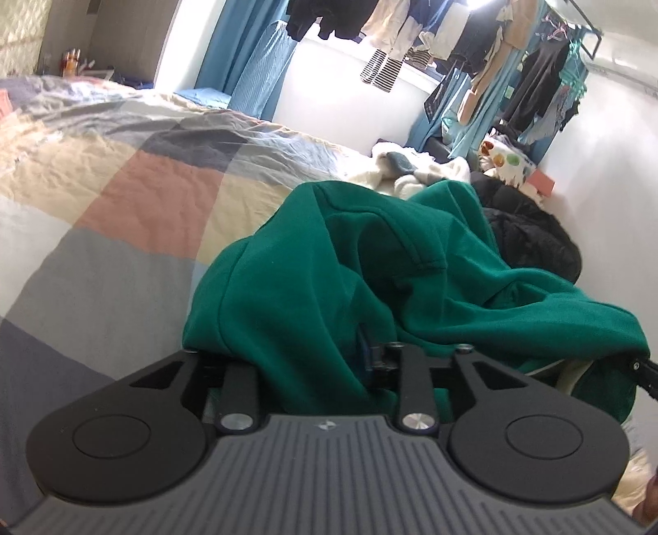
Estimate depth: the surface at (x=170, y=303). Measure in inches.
11.5 inches.

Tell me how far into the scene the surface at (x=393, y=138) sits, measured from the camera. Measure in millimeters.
2384 millimeters.

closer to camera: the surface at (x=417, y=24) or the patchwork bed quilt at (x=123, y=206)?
The patchwork bed quilt at (x=123, y=206).

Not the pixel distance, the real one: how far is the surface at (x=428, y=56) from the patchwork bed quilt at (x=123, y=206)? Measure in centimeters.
166.4 centimeters.

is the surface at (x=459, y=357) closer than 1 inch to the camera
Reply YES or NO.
NO.

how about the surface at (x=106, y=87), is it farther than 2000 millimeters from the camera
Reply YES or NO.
NO.

